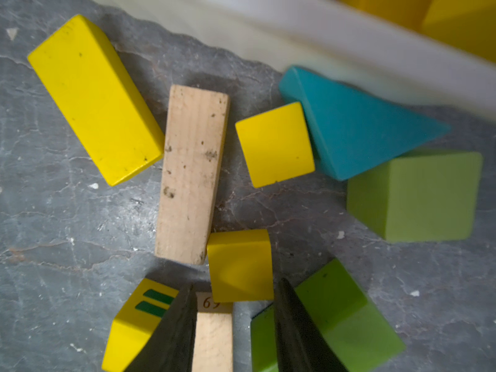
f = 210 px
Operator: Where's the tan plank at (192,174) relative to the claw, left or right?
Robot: Left!
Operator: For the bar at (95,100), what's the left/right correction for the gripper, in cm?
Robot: About 6 cm left.
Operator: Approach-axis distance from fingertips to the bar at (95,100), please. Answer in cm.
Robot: Something like 3 cm.
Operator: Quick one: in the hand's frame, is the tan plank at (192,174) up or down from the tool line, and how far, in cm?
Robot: You'd move 5 cm up.
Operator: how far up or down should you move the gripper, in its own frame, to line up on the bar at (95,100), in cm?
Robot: It's 8 cm up.
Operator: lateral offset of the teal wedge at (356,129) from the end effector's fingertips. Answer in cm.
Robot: Roughly 4 cm right.
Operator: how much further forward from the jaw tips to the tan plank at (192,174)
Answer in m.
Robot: 0.02 m forward.
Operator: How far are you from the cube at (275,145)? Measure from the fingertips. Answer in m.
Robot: About 0.07 m.
